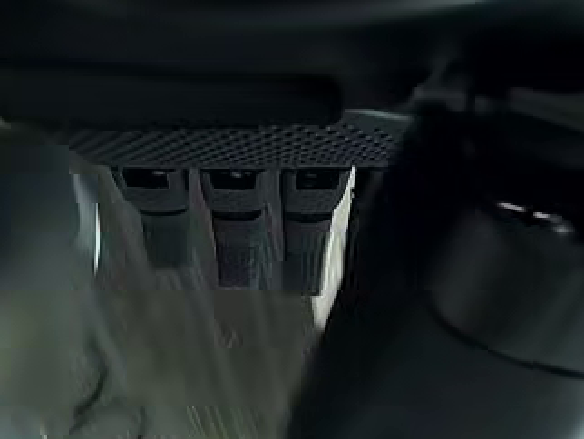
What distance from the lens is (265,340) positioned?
2.804ft

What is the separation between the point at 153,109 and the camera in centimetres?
6.7

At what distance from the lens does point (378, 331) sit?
6.0cm

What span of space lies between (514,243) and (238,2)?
0.106 ft

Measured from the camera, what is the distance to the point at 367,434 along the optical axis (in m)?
0.062

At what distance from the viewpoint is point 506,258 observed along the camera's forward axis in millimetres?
50

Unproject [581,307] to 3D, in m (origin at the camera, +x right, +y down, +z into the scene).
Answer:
(0.026, 0.008, 0.049)

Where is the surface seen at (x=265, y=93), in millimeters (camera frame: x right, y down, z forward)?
(-3, -14, 63)

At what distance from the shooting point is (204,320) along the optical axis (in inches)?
30.69

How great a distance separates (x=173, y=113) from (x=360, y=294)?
31 millimetres

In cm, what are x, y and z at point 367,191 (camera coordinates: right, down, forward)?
(0.9, -0.3, 6.4)

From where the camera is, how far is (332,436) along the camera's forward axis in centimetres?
6.6

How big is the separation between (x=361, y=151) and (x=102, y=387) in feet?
2.357

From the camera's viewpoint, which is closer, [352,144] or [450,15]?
[450,15]

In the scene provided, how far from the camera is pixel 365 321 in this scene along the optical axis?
6.1cm

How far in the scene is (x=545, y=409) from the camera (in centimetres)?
5.4

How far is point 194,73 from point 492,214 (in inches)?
1.30

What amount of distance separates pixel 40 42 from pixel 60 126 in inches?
0.57

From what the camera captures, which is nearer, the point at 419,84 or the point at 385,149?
the point at 419,84

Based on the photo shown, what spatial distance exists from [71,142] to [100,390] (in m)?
0.713

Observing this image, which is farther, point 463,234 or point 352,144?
point 352,144
